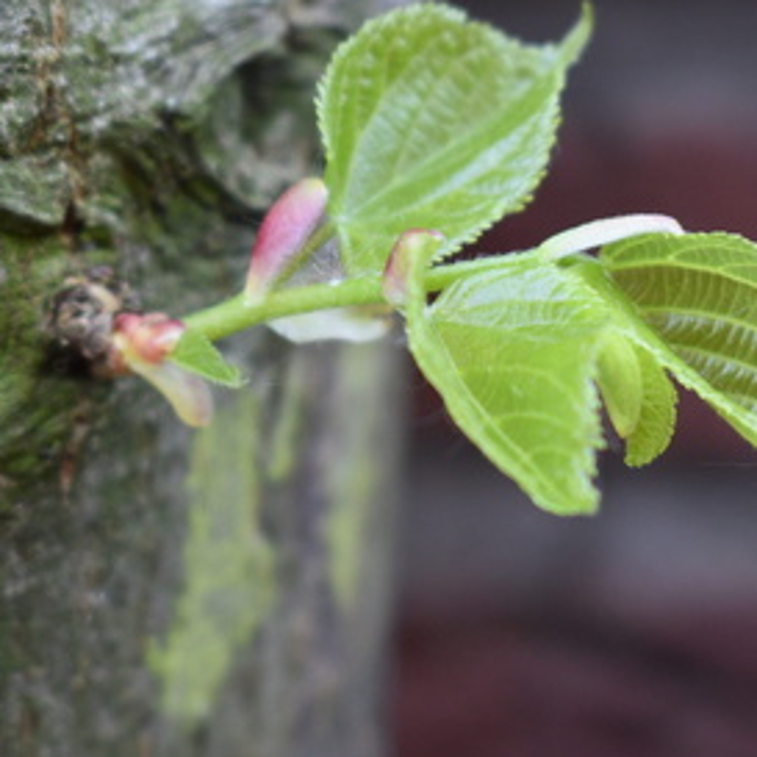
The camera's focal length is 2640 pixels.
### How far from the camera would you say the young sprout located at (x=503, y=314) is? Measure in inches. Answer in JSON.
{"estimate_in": 10.4}

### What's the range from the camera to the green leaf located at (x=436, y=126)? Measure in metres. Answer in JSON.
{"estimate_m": 0.297}

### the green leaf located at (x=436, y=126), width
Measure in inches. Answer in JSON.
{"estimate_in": 1.0}

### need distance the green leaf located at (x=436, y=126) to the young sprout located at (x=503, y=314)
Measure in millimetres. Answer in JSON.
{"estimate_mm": 39}

